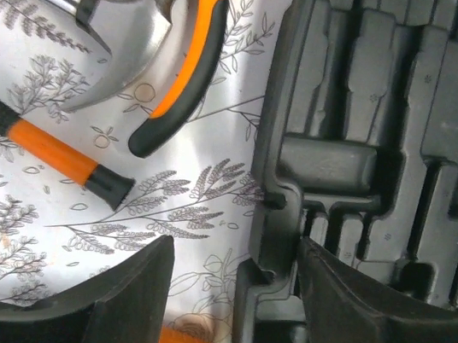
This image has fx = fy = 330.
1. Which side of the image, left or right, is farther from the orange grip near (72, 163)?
Right.
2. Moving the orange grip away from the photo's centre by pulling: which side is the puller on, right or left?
Left.
